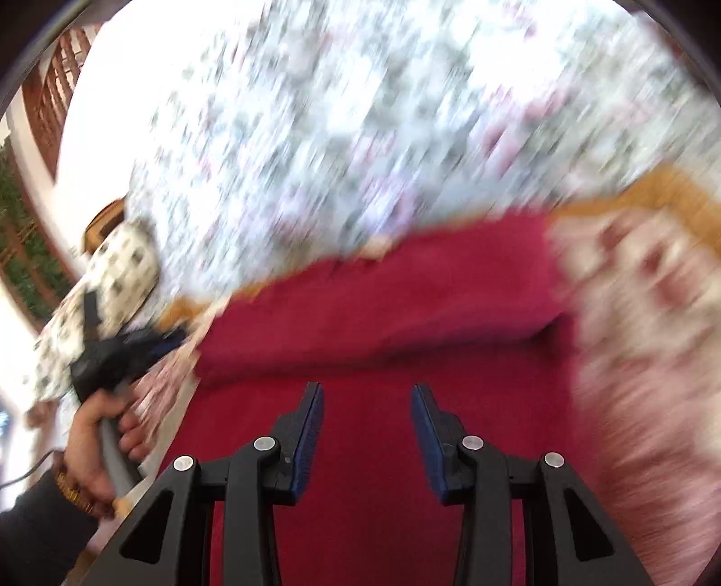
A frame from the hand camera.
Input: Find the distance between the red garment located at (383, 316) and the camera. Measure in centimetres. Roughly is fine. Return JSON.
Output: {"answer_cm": 22}
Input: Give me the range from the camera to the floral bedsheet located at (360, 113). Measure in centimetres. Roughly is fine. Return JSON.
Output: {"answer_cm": 29}
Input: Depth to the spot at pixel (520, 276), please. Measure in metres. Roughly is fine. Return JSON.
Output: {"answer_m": 0.17}
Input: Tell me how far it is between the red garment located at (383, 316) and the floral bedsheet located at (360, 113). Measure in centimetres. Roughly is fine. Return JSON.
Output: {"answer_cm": 28}
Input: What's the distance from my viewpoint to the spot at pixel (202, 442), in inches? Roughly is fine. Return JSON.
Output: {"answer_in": 8}
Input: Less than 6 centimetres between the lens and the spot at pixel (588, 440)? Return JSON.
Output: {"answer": false}
